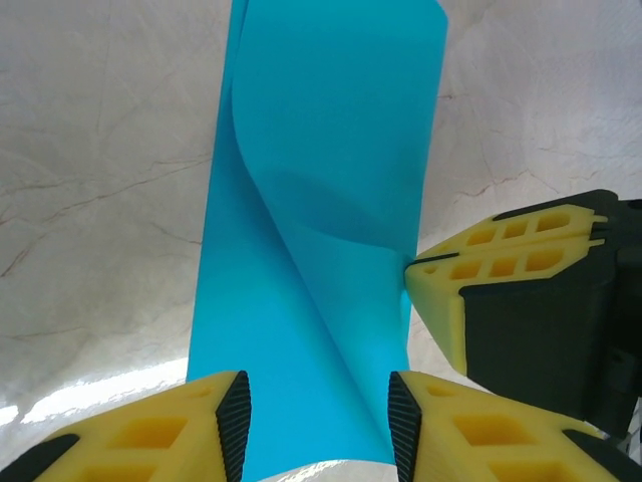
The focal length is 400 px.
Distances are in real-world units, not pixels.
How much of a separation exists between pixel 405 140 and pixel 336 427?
0.412 ft

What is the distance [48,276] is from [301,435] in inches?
4.31

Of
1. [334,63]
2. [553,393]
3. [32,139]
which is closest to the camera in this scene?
[32,139]

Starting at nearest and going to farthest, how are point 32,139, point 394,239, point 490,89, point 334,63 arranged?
point 32,139
point 334,63
point 394,239
point 490,89

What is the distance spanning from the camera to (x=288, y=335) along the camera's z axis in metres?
0.146

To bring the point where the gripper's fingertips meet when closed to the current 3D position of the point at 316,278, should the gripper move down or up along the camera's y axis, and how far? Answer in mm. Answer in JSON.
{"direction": "up", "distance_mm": 22}

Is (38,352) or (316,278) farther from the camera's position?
(316,278)

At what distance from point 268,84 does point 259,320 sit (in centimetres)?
7.9

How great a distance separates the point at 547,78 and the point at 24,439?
0.284 metres

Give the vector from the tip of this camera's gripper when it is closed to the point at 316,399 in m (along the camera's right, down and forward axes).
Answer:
(0.000, 0.028, 0.066)

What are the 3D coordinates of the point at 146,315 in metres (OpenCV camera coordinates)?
(-0.049, 0.022, 0.115)

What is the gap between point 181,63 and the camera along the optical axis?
0.361 ft

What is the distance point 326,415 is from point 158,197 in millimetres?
111

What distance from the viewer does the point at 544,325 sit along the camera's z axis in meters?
0.104

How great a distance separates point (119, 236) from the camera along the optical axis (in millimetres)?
108

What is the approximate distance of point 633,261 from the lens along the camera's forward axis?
9.3cm

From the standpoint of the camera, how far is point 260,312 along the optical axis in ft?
0.451

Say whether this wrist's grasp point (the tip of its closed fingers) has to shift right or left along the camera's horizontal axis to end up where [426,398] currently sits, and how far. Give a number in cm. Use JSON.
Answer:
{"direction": "right", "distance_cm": 2.0}

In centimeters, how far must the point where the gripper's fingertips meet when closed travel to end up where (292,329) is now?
5.5

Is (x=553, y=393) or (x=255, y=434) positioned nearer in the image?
(x=553, y=393)

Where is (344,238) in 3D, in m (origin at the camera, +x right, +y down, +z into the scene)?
(0.011, -0.001, 0.153)

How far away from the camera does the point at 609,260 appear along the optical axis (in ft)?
0.321

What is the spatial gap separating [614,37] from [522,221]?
0.753ft

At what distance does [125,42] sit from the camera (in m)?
0.101

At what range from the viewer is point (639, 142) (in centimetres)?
32.5

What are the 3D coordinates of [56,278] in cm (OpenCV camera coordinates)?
(-6.7, 0.9, 10.1)

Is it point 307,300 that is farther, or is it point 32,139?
point 307,300
